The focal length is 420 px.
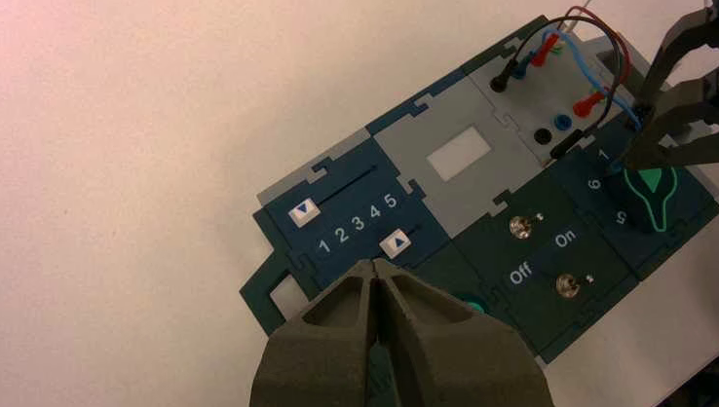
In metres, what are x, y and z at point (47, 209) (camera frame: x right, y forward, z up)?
(-0.288, 0.377, -0.006)

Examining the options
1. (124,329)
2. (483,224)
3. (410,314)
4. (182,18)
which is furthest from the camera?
(182,18)

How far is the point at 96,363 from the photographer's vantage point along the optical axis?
1.150 feet

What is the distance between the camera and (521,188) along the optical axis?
336 mm

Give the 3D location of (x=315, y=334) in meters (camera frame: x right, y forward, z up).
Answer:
(-0.009, 0.084, -0.026)

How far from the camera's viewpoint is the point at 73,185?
0.384 m

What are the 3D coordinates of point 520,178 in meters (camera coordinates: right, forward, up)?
(0.127, 0.337, 0.020)

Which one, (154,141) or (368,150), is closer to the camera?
(368,150)

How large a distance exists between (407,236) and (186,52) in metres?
0.301

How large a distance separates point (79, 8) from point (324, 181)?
0.345 m

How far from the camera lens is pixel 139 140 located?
0.400 metres

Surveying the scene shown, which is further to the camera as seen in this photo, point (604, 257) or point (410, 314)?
point (604, 257)

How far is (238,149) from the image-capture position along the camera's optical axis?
40.7 cm

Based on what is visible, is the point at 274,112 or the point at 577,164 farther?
the point at 274,112

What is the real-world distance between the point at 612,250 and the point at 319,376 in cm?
32.8

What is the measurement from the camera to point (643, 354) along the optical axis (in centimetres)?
39.8

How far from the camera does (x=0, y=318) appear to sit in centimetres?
35.2

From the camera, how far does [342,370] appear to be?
0.238 ft

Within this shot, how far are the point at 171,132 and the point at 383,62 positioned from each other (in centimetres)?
22.6

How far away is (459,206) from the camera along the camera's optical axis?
0.326 meters

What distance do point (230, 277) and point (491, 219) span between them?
23.0cm

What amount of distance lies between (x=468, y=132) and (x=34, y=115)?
16.10 inches

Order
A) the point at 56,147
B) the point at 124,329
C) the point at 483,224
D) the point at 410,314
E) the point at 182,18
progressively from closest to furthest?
the point at 410,314, the point at 483,224, the point at 124,329, the point at 56,147, the point at 182,18
